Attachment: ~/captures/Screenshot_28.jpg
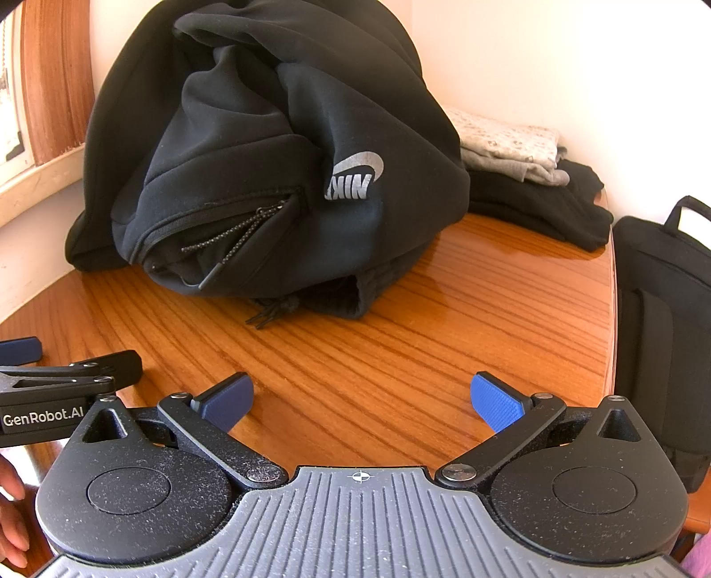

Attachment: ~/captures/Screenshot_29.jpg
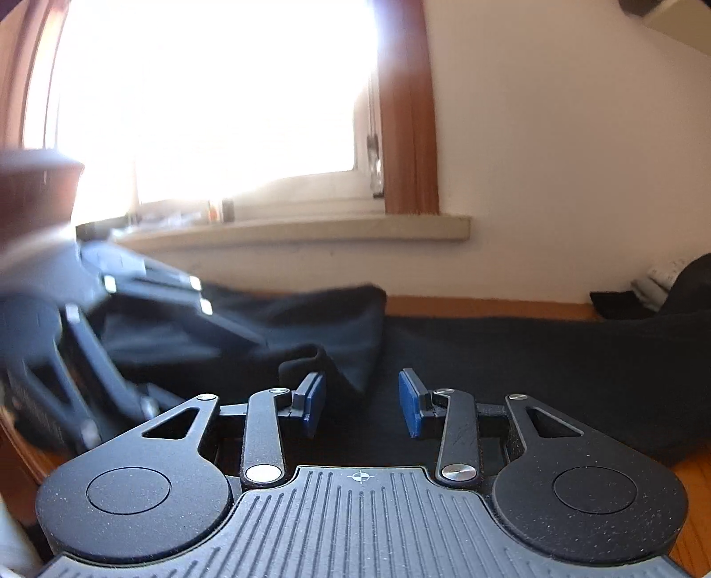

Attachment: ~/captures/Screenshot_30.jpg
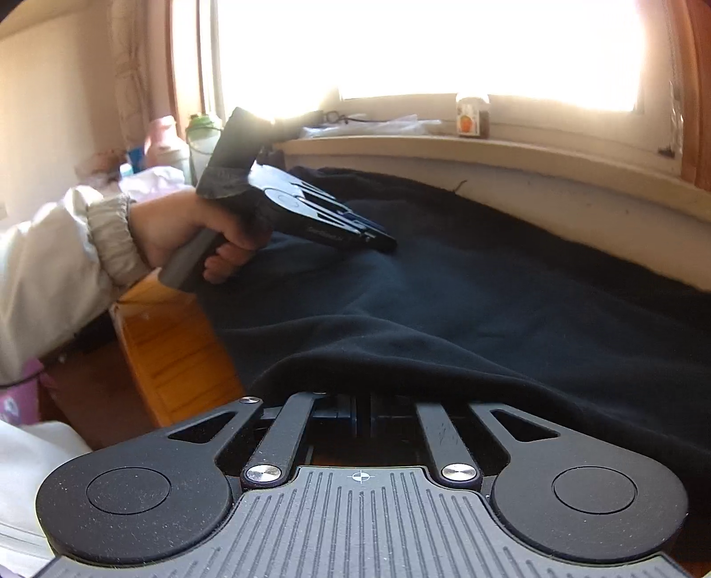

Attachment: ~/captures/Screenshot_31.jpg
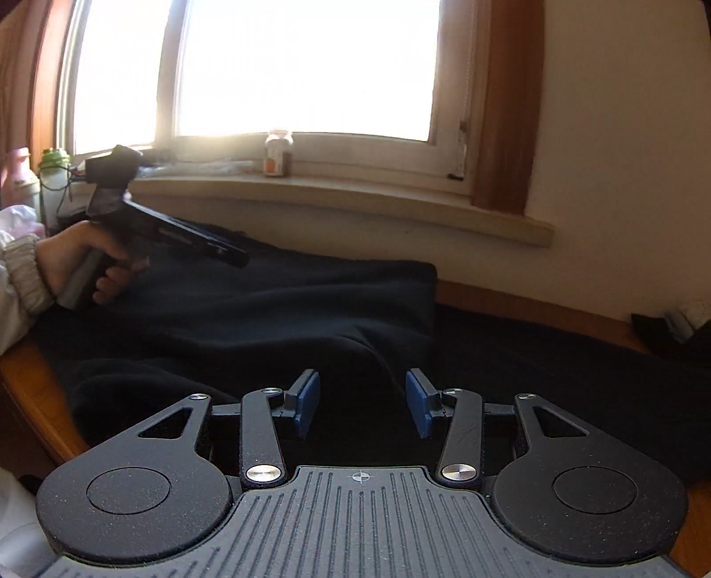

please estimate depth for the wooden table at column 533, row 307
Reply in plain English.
Roughly 0.486 m from the viewpoint.
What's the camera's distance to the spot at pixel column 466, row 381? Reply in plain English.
Looks like 0.313 m.
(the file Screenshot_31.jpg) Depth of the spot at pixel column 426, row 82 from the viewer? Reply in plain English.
Approximately 0.492 m.
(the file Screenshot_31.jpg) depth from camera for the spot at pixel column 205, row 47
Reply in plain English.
It's 0.524 m away.
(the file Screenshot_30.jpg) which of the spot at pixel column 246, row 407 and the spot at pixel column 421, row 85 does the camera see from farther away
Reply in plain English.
My answer is the spot at pixel column 421, row 85.
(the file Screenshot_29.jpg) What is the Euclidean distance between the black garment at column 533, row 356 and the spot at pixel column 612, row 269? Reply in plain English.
I get 0.285 m.
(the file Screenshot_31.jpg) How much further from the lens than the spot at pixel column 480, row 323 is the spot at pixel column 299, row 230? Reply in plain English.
0.145 m farther.
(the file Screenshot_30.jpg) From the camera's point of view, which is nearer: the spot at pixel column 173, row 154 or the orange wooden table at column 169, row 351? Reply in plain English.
That would be the orange wooden table at column 169, row 351.
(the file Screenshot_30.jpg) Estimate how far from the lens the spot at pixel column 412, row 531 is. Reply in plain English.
0.045 m or so.
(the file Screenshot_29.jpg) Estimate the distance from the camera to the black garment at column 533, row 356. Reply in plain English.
0.264 m, roughly.
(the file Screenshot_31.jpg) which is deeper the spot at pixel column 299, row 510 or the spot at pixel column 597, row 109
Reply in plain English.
That would be the spot at pixel column 597, row 109.
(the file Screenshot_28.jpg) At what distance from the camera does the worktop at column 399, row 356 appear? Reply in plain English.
The camera is 0.197 m from the worktop at column 399, row 356.
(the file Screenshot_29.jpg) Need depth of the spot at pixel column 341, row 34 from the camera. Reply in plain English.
The camera is 0.500 m from the spot at pixel column 341, row 34.
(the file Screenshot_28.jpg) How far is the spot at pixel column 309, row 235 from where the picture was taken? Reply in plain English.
The spot at pixel column 309, row 235 sits about 0.181 m away.
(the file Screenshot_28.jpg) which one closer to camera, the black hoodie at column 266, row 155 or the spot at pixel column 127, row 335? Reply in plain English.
The closer one is the black hoodie at column 266, row 155.
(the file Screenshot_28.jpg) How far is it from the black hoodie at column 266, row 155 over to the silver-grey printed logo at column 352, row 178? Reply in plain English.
Looks like 0.045 m.
